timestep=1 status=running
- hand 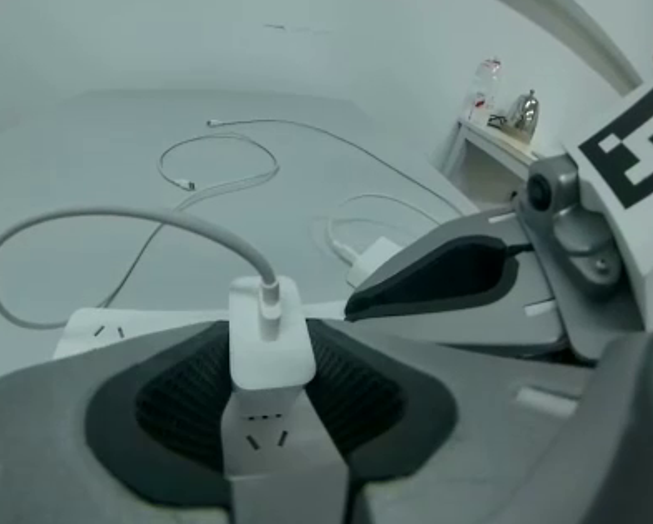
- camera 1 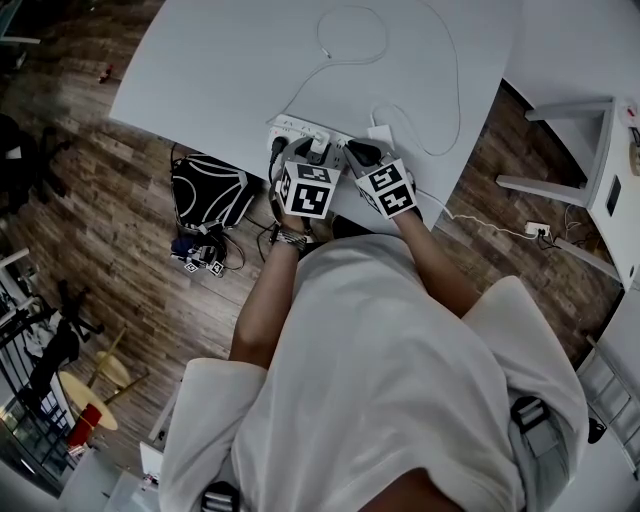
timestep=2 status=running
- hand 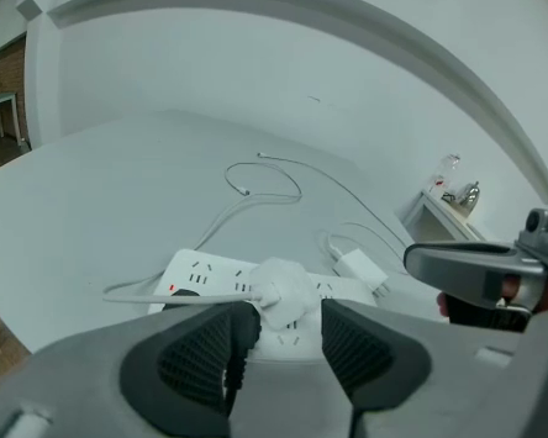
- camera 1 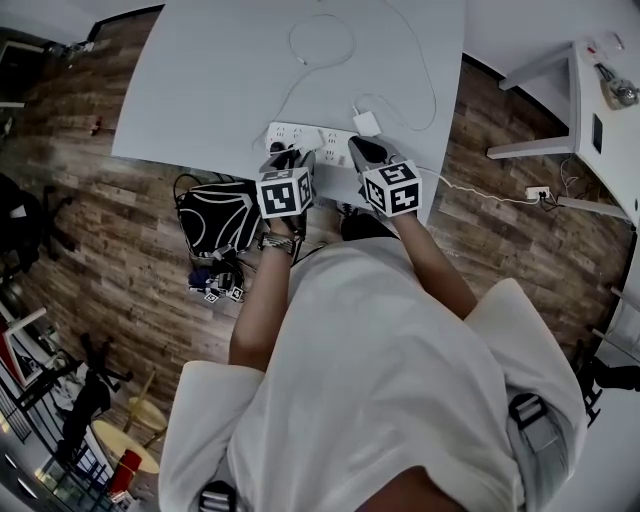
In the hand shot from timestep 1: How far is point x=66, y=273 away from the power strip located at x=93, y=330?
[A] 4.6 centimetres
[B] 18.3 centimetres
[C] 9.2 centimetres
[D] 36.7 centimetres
[C] 9.2 centimetres

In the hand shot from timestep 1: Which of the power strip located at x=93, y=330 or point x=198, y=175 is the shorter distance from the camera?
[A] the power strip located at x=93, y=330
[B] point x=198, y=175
[A] the power strip located at x=93, y=330

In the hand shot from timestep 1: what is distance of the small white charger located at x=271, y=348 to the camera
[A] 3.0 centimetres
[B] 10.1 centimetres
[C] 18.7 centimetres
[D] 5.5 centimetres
[B] 10.1 centimetres

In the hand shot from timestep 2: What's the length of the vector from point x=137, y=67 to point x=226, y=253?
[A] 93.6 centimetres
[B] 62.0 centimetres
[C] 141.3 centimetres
[C] 141.3 centimetres

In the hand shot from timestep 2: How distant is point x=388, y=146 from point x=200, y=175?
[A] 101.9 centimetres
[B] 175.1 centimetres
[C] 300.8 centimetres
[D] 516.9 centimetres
[A] 101.9 centimetres

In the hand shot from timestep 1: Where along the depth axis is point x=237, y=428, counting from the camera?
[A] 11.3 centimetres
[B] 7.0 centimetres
[A] 11.3 centimetres

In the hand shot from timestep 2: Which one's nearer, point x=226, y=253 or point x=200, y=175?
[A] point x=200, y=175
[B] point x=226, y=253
[B] point x=226, y=253

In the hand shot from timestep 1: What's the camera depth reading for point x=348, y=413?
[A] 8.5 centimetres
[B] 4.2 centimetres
[A] 8.5 centimetres

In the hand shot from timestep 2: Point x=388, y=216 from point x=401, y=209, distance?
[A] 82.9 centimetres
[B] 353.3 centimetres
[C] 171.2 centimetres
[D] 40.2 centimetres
[A] 82.9 centimetres

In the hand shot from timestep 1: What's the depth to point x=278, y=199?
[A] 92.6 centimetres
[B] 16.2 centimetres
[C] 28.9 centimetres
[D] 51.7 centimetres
[C] 28.9 centimetres

